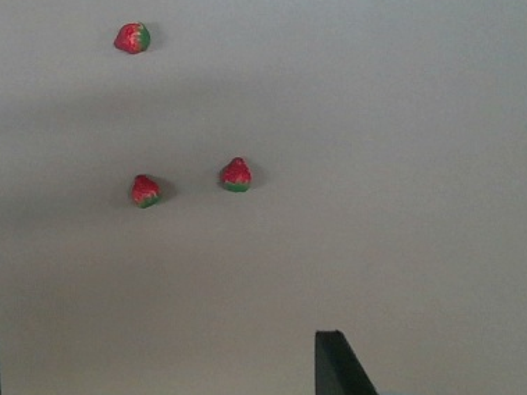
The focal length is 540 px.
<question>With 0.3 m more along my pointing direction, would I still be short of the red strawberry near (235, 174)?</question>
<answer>Yes</answer>
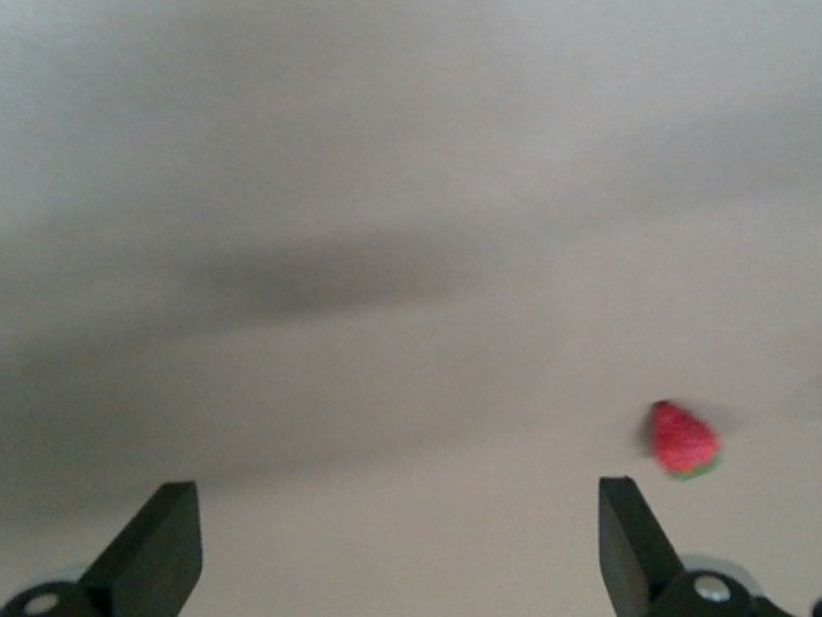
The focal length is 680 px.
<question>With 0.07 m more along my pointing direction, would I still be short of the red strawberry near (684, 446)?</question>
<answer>Yes</answer>
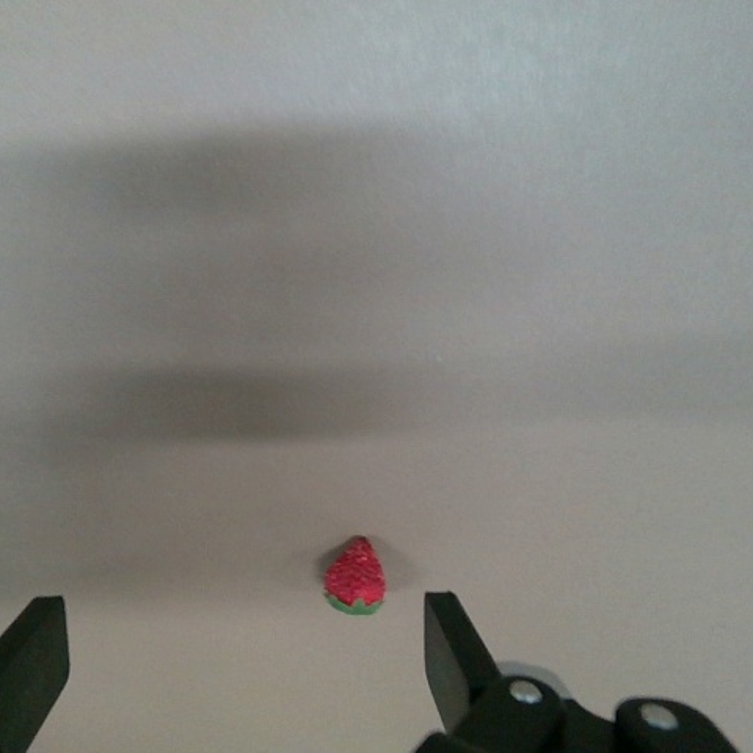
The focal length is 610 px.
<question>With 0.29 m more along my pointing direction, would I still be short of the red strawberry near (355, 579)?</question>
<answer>No</answer>
